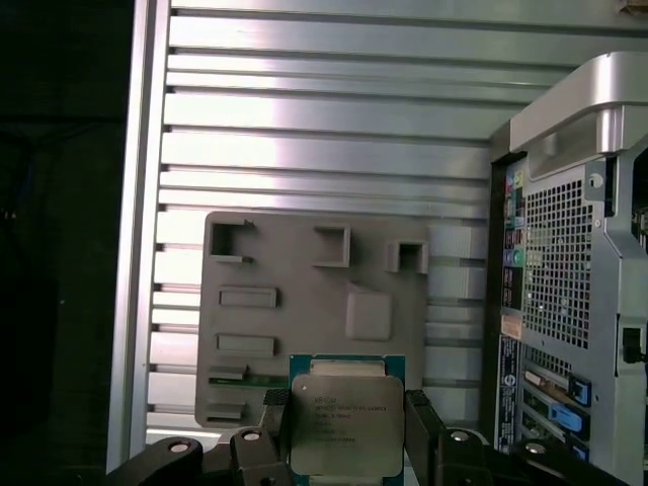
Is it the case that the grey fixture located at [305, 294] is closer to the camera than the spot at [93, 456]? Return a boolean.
True
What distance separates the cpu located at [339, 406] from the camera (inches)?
5.9 inches.
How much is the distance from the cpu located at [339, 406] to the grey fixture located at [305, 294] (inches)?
9.5 inches.
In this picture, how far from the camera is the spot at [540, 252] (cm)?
31.3 centimetres.
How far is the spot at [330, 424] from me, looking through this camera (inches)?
5.9 inches.
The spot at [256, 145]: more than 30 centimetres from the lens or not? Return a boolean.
True
